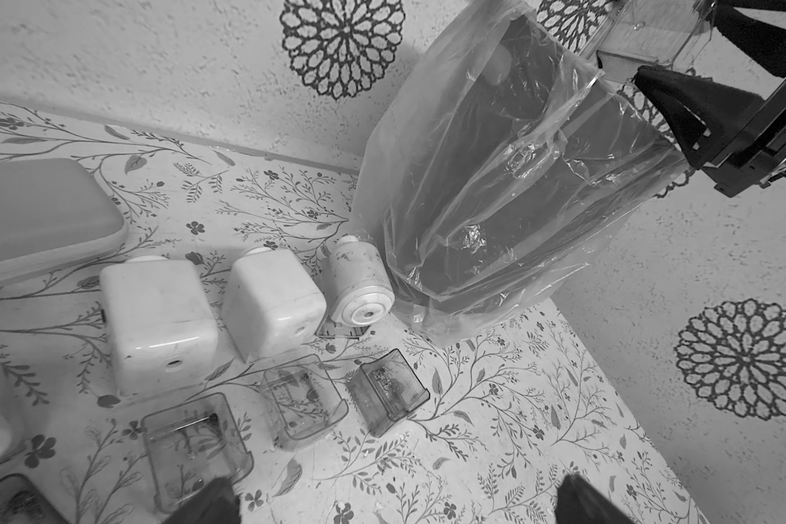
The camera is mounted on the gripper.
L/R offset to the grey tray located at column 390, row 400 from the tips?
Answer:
Left: 15 mm
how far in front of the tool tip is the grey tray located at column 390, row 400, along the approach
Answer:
194 mm
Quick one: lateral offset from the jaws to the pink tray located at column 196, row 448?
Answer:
Left: 145 mm
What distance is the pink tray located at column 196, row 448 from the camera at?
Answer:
237 mm
